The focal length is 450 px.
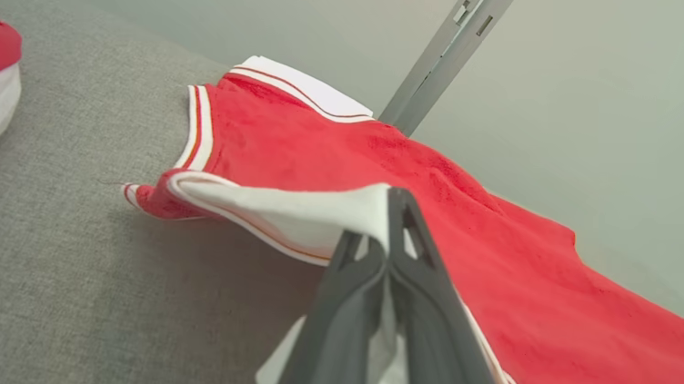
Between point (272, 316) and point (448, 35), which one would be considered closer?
point (272, 316)

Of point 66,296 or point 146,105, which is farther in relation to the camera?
point 146,105

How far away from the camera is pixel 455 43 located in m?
0.704

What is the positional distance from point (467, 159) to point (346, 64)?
0.309 m

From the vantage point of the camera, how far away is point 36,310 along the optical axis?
17.8 centimetres

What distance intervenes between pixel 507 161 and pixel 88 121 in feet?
2.495

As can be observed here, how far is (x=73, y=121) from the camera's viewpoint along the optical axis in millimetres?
256

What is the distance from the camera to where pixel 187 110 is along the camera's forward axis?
0.319m

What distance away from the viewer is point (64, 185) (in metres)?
0.223

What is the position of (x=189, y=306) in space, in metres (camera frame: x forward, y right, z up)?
(0.211, -0.071, -0.053)

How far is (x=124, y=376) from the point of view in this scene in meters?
0.178

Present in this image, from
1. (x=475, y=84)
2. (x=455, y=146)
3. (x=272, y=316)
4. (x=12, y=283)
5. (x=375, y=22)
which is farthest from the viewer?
(x=455, y=146)

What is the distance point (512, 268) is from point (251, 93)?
0.256 m

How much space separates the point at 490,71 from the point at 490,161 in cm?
19.1

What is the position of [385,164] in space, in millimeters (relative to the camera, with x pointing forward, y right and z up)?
(397, 39, 25)

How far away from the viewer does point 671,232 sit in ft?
3.286

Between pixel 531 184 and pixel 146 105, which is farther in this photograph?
pixel 531 184

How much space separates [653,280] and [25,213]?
73.2 cm

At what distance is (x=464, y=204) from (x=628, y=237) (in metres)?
0.841

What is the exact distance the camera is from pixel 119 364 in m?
0.180

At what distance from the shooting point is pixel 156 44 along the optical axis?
37.9 cm

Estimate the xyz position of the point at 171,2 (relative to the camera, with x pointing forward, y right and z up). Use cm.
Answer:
(63.9, -24.5, 27.5)

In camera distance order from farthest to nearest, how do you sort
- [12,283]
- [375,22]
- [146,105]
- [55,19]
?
[375,22] → [55,19] → [146,105] → [12,283]
